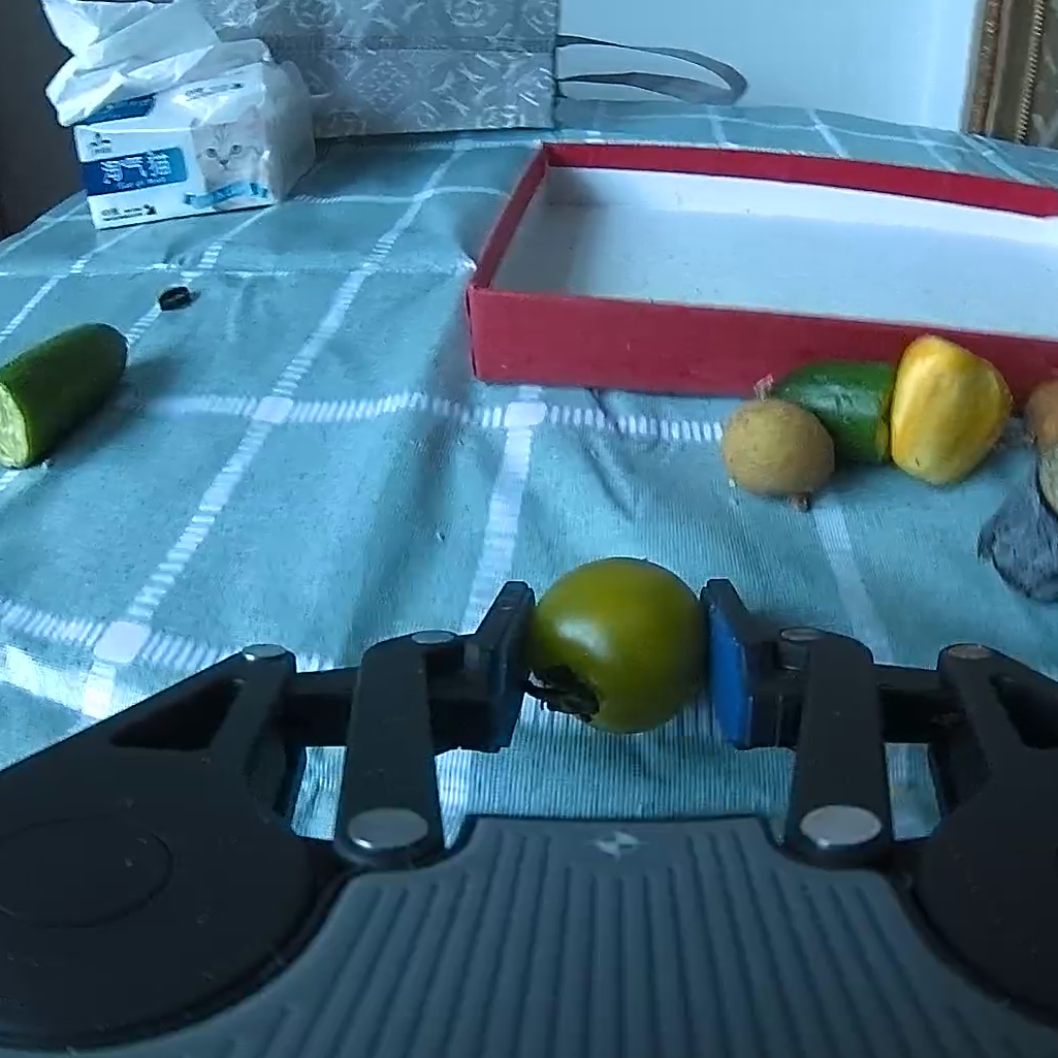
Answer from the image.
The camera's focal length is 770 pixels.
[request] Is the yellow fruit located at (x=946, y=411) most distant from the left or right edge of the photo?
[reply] Left
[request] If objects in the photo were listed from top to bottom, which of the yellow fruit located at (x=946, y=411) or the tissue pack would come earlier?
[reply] The tissue pack
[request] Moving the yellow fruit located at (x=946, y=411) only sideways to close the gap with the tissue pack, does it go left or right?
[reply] Left
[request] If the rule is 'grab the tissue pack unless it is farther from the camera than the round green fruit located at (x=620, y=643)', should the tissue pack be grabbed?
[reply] No
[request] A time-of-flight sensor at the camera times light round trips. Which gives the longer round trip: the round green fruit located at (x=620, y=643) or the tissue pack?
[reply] The tissue pack
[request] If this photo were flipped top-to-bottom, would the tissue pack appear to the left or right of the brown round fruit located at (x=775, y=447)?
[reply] Left
